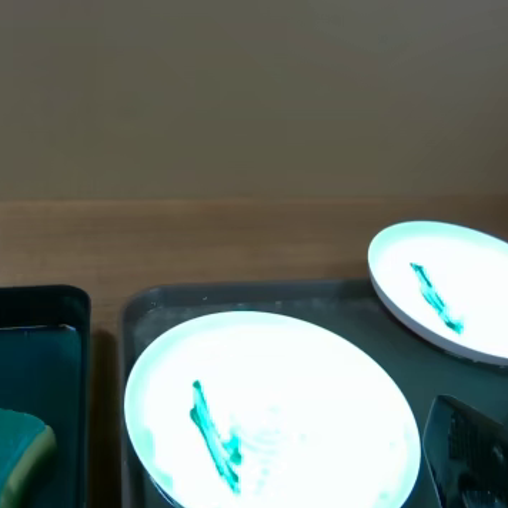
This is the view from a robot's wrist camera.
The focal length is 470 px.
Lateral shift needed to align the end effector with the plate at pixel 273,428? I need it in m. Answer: right 0.050 m
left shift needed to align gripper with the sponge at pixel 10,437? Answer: yep
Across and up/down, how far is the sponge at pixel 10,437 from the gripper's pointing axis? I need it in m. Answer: left 0.101 m and down 0.126 m
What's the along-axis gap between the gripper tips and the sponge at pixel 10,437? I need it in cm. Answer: 11.1 cm
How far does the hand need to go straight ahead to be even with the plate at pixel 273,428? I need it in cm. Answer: 15.2 cm
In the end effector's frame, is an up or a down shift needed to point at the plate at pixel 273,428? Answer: down
